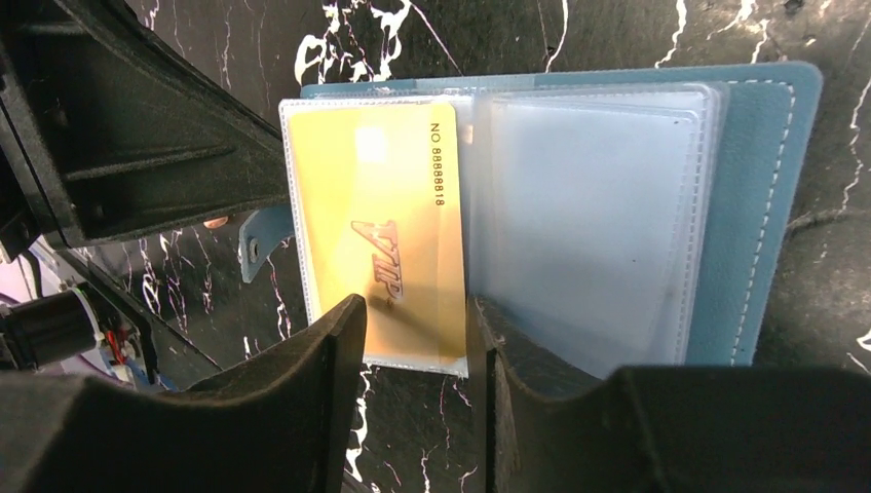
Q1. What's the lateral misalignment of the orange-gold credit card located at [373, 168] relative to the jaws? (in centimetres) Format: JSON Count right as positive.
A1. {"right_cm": -1.1}

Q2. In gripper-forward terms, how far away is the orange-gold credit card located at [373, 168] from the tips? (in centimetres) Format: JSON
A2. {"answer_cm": 2.6}

